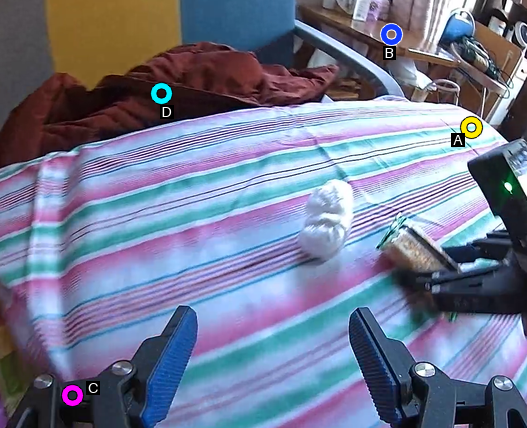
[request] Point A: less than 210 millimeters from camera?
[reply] No.
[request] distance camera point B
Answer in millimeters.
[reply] 893 millimeters.
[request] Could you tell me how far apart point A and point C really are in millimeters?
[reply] 723 millimeters.
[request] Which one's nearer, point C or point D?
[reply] Point C.
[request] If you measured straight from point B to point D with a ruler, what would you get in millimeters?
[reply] 967 millimeters.
